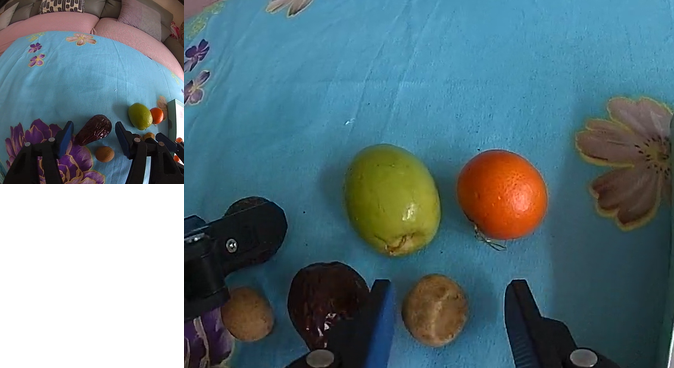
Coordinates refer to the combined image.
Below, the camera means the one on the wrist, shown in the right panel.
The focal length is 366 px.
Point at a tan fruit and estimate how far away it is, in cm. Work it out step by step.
Pixel: (435, 310)
Edges: (413, 336), (458, 284)
Apparent span = √((458 - 413)² + (336 - 284)²) = 69 px
Real span ≈ 2.5 cm
Distance from the camera = focal length · real span / apparent span = 366 · 2.5 / 69 = 13.3 cm
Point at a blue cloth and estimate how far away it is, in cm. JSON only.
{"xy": [479, 55], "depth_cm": 19.9}
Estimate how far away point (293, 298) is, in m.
0.13
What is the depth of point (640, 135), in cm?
15.7
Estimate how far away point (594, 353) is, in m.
0.08
